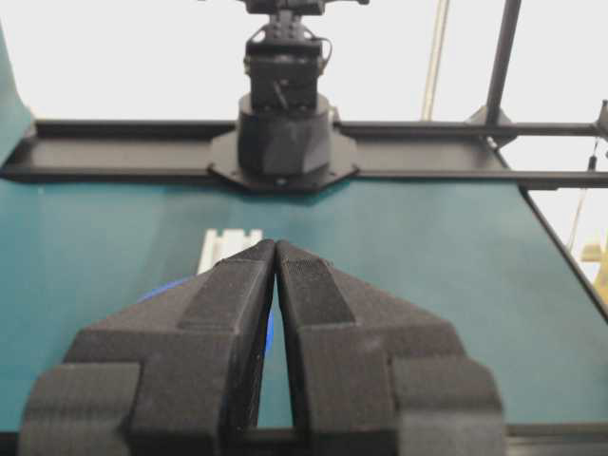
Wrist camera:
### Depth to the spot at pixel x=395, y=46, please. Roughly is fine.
The spot at pixel x=395, y=46 sits about 108cm away.

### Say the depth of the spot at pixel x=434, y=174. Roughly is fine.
Its depth is about 87cm.

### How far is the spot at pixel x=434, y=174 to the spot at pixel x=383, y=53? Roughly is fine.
roughly 32cm

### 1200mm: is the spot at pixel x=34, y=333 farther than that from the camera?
no

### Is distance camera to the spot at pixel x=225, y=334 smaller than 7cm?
no

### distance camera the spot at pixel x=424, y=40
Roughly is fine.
108cm from the camera.

